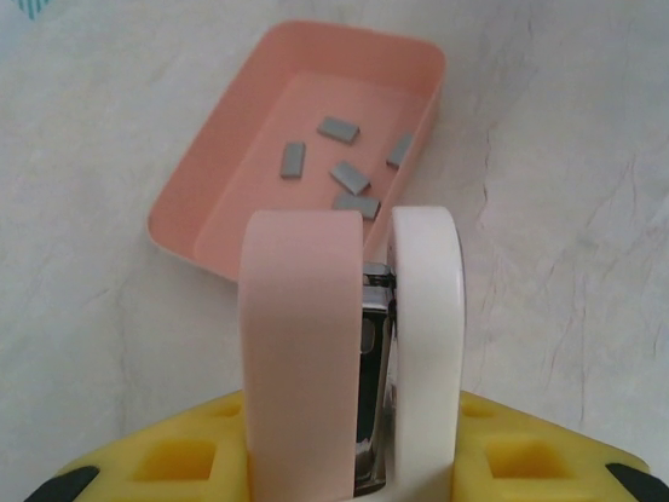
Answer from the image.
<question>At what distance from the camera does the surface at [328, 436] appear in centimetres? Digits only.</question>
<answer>6.3</answer>
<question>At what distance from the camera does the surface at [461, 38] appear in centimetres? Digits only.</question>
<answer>34.0</answer>
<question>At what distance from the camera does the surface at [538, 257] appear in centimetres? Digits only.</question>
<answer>26.4</answer>
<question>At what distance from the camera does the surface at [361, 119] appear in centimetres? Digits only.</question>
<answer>32.7</answer>
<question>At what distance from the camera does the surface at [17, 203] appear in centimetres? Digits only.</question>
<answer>36.8</answer>
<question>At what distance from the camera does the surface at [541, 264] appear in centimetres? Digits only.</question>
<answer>26.2</answer>
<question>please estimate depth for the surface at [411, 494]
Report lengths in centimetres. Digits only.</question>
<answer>6.7</answer>
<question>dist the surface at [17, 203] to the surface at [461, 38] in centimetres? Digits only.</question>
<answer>35.9</answer>
